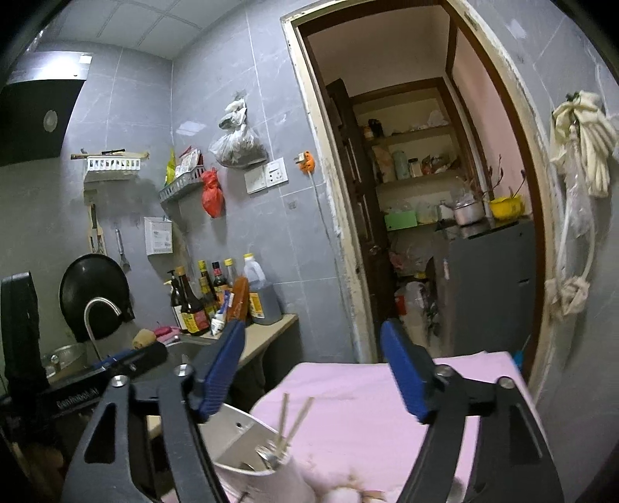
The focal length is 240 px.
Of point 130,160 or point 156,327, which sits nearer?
point 130,160

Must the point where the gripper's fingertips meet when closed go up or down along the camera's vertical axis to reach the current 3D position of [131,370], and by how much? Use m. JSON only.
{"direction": "down", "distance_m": 0.037}

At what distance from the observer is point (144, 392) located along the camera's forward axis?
6.7cm

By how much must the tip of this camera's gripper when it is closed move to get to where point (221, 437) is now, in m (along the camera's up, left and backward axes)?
(-0.182, 0.112, -0.091)

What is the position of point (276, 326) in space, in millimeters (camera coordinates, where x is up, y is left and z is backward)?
(-218, 115, -774)

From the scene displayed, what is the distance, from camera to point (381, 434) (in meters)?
0.265

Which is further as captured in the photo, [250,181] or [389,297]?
[389,297]

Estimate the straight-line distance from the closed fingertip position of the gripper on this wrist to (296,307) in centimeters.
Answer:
73.7

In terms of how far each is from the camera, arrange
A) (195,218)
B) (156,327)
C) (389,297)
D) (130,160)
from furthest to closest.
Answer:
(389,297) → (195,218) → (156,327) → (130,160)

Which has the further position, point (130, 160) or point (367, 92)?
point (367, 92)

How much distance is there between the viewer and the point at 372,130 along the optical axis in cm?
175.2

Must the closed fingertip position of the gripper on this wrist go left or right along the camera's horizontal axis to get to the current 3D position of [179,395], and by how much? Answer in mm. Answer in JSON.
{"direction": "left", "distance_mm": 49}

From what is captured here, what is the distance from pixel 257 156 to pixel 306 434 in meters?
0.794

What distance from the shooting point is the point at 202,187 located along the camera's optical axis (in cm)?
93.0

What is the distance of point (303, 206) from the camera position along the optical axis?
76.2 cm

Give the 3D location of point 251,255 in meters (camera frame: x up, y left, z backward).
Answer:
(0.022, 0.209, -0.820)

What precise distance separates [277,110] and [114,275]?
33.29 inches

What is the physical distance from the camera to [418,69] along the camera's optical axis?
4.459 feet

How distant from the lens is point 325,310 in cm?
81.0

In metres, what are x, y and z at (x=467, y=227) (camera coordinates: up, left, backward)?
(0.181, -0.840, -1.071)

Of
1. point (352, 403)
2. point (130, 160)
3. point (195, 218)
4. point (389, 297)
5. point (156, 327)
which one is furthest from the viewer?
point (389, 297)

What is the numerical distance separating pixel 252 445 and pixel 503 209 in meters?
1.293

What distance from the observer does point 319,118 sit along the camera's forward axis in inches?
26.86

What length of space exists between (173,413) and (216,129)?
3.470 ft

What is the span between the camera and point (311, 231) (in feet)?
2.529

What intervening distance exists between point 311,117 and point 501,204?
977mm

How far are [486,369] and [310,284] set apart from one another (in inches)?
23.88
